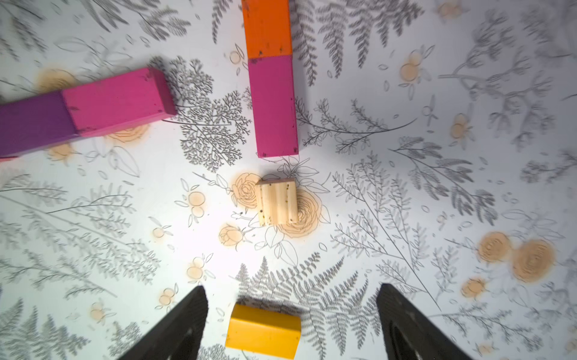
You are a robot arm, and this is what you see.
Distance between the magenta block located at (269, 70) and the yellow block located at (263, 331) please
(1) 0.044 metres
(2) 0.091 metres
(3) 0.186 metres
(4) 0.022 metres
(3)

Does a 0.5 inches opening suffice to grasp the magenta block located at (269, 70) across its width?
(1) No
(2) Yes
(1)

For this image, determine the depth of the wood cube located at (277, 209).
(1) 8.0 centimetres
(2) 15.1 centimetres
(2)

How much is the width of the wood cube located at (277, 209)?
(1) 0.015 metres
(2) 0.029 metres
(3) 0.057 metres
(2)

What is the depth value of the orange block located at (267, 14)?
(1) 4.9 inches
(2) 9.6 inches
(1)

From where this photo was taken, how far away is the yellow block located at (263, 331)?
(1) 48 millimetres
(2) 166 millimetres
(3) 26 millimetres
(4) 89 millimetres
(2)

